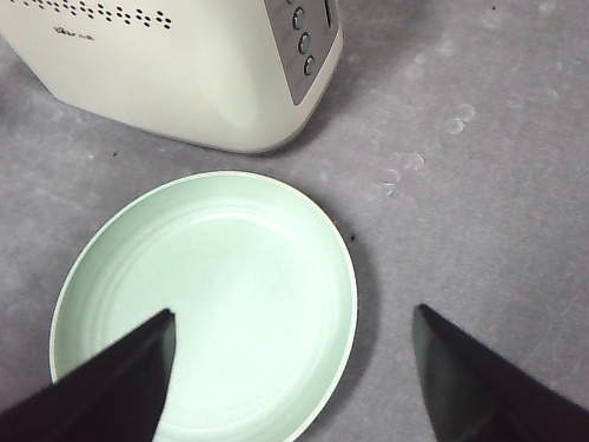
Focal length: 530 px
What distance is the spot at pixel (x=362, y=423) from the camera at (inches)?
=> Approx. 12.5 in
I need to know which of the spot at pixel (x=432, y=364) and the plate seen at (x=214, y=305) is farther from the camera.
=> The plate seen at (x=214, y=305)
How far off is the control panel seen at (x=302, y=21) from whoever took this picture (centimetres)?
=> Approx. 34.0 cm
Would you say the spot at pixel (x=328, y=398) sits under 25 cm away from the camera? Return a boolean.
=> False
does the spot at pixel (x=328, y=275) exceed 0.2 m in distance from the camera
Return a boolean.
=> True
